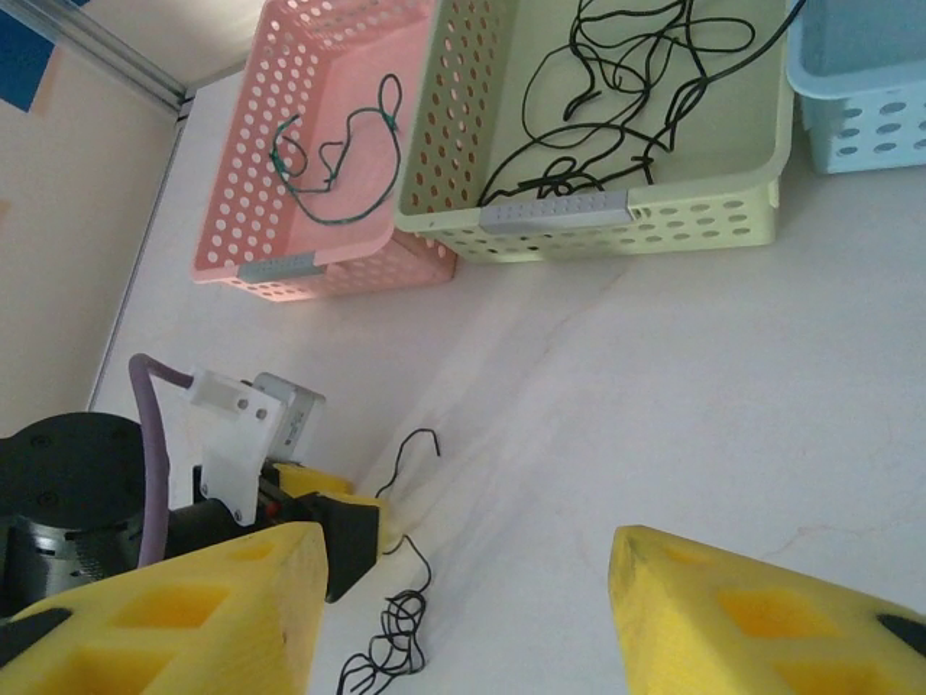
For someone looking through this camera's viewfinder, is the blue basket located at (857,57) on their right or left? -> right
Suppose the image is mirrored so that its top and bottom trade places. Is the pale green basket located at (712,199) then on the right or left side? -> right
